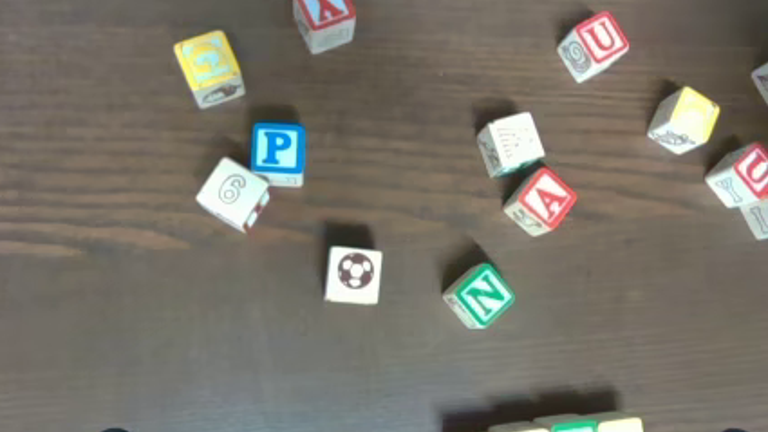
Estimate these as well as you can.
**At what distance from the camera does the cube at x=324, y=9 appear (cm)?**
About 35.6 cm.

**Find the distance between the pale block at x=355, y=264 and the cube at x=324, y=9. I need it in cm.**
About 15.7 cm.

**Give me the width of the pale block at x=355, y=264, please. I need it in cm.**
Probably around 3.0 cm.

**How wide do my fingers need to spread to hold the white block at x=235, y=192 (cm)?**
I'd say 3.5 cm.

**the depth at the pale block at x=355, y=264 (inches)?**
It's roughly 13.4 in from the lens.

